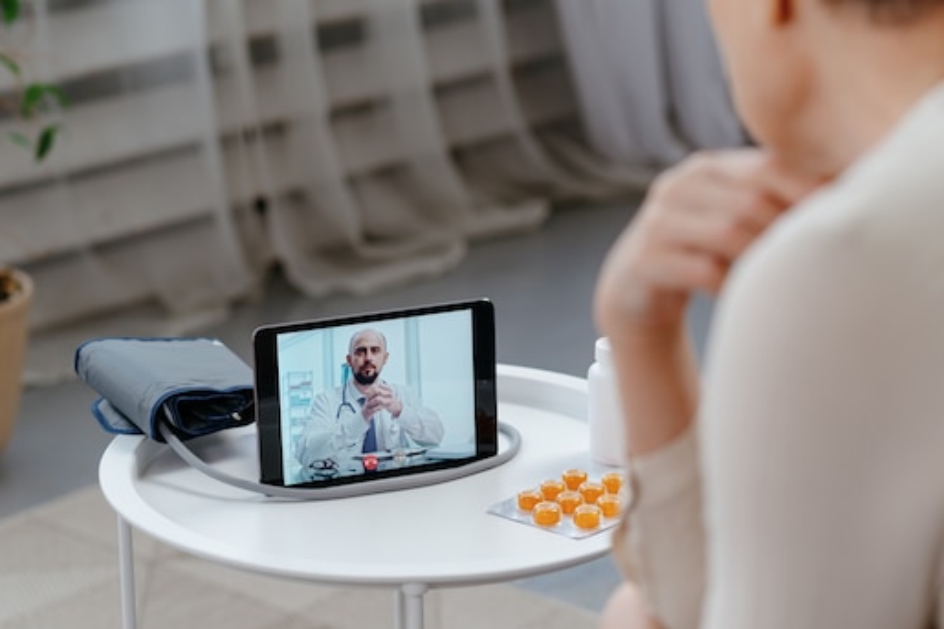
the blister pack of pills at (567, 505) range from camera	213 cm.
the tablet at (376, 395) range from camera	217 cm.
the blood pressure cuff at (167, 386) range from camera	223 cm.
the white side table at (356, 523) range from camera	211 cm.
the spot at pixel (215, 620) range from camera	284 cm.
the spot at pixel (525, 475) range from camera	221 cm.
